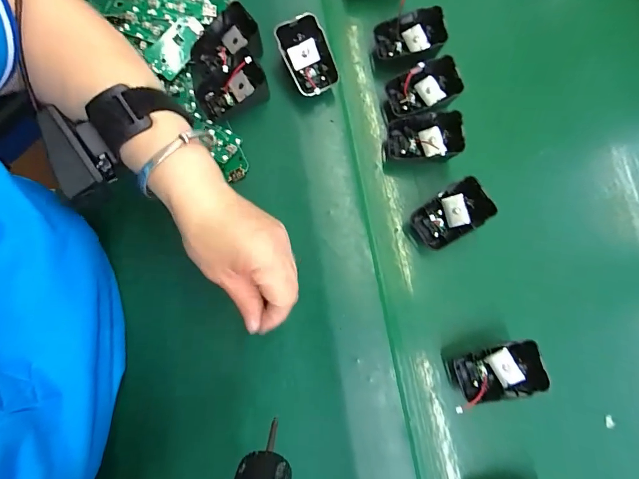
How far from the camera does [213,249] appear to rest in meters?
0.242

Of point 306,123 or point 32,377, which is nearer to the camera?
point 32,377

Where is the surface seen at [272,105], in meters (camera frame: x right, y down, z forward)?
(-0.049, -0.140, 0.382)

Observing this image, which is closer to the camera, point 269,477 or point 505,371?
point 269,477

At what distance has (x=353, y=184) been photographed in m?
0.362

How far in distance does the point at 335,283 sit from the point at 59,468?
0.771 ft

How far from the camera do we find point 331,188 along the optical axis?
0.362m

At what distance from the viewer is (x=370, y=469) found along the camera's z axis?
1.031 ft

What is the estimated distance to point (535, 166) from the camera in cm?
55.2

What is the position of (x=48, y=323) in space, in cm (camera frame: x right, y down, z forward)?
(-18.5, 5.7, 25.0)

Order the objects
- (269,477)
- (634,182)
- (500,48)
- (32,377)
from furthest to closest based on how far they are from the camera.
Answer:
(500,48) > (634,182) > (32,377) > (269,477)

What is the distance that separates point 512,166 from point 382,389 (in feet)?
1.370

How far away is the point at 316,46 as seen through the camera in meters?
0.361

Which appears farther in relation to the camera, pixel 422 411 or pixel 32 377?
pixel 422 411

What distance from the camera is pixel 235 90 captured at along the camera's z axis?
368 millimetres

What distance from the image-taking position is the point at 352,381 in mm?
330

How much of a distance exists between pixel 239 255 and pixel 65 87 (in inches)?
6.95

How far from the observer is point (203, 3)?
0.385 m

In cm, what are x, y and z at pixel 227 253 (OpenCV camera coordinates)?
(-6.1, 0.9, 24.1)

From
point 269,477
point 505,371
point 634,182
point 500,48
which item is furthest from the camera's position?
point 500,48

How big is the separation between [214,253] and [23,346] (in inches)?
5.12

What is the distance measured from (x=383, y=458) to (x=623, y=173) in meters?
0.462

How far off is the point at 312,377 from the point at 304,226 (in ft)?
0.461
